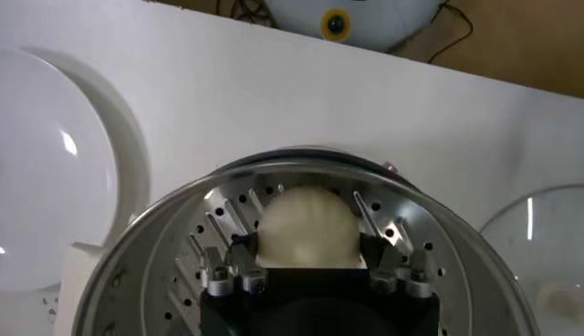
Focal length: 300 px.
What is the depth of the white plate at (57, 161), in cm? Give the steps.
True span ~ 27.9 cm
Edge pixels: (58, 71), (58, 281)
Span in the image = 281 - 71 = 210 px
Distance = focal length * true span / span in the image = 300 * 27.9 / 210 = 39.9 cm
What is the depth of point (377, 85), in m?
0.369
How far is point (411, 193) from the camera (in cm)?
17.3
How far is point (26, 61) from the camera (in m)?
0.364
